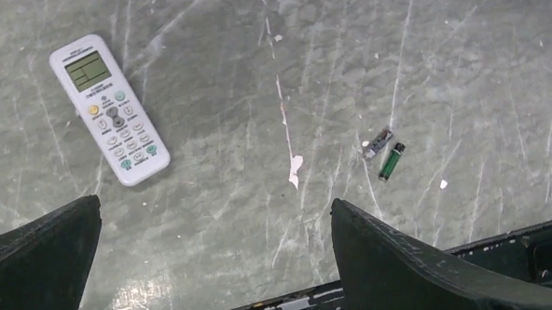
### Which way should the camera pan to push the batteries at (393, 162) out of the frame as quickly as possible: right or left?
left

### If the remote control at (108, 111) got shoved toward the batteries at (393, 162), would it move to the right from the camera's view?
yes

